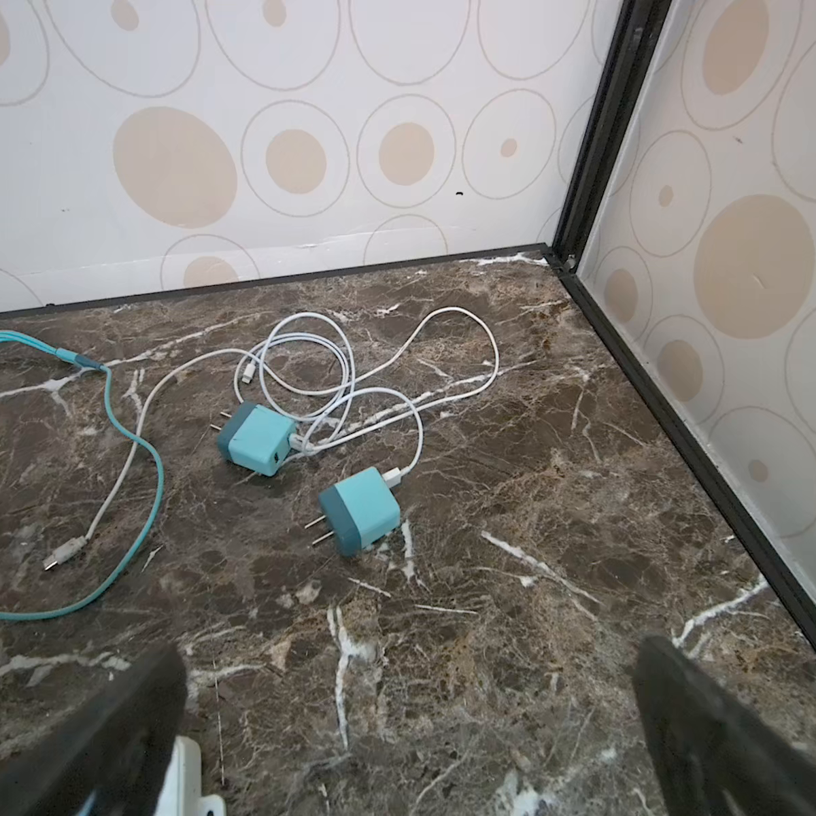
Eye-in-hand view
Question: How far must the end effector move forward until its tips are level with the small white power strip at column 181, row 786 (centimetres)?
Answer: 5.4 centimetres more.

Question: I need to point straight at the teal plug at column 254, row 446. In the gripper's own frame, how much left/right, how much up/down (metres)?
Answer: Move 0.110 metres left and 0.089 metres down.

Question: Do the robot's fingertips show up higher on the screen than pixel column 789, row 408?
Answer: No.

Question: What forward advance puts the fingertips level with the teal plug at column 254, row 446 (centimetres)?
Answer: It's 22.4 centimetres.

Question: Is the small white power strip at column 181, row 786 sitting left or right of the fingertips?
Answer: Left!

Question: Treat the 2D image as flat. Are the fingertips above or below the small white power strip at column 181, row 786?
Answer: In the 2D image, the fingertips are above the small white power strip at column 181, row 786.

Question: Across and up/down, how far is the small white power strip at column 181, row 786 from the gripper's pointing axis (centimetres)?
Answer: Go 10.5 centimetres left and 15.8 centimetres down.

